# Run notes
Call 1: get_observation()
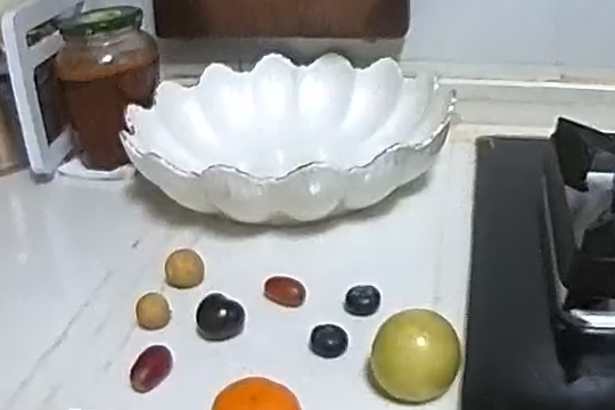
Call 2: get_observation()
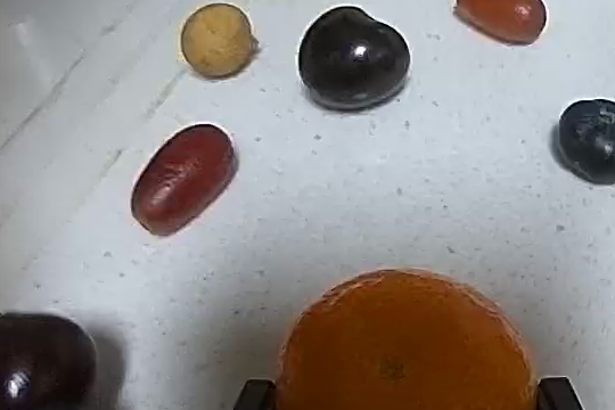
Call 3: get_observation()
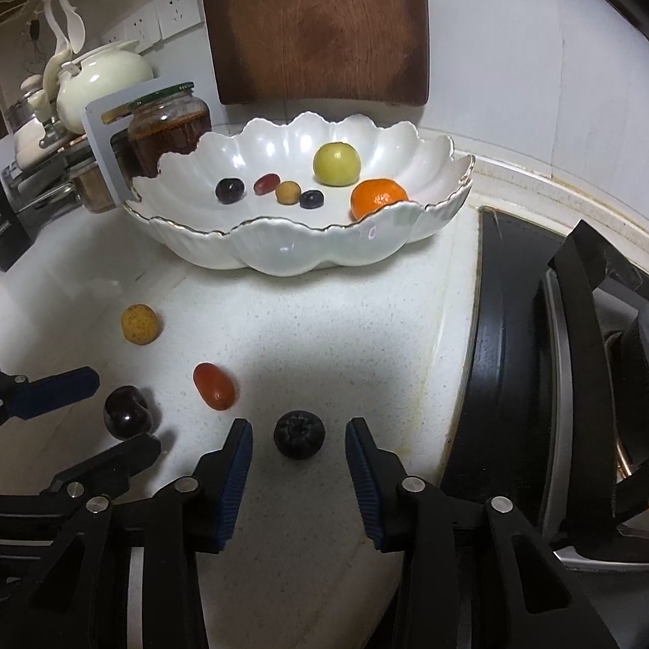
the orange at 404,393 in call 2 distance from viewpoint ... 10.0 centimeters
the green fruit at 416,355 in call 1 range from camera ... 34.7 centimeters
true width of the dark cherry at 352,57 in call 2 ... 3.0 centimeters
